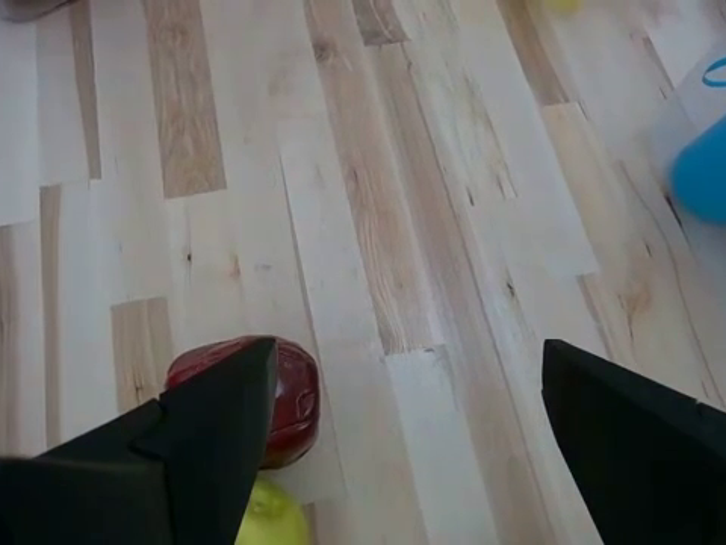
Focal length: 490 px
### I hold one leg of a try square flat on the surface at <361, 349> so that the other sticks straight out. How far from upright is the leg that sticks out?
0 degrees

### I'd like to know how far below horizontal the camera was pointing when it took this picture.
71 degrees

